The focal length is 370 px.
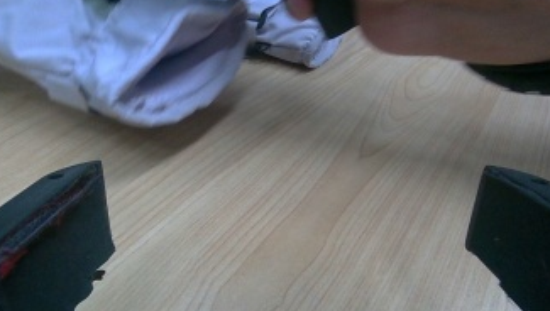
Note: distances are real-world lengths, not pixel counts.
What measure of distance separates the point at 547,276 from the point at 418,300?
7.3 centimetres

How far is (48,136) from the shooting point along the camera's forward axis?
0.718 feet

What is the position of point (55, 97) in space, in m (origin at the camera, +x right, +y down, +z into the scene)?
(-0.126, -0.034, 0.204)

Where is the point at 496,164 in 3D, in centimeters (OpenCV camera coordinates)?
(11.9, 0.5, 20.4)

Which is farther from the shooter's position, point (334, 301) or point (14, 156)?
point (14, 156)

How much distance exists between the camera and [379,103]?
0.837ft

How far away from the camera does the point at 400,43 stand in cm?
16.5

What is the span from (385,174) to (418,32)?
72 millimetres

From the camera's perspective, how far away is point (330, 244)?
159 millimetres

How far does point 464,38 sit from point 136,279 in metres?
0.162

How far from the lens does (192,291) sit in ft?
0.455

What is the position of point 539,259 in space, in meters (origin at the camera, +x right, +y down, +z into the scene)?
(0.052, 0.021, 0.075)

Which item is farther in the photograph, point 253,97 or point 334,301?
point 253,97

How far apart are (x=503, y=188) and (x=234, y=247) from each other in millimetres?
105

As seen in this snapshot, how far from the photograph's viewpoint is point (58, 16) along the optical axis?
0.197 m

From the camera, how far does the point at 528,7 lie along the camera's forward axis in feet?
0.441

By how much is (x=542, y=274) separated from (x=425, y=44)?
0.111m

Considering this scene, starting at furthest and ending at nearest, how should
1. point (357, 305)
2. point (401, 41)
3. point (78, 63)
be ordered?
1. point (78, 63)
2. point (401, 41)
3. point (357, 305)

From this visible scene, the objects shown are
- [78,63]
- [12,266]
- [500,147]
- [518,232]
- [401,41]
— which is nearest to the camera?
[12,266]

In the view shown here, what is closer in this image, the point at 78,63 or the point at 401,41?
the point at 401,41

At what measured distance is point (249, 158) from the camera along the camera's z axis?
0.205 metres

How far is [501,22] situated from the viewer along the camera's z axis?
141 mm

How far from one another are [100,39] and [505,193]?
7.60 inches
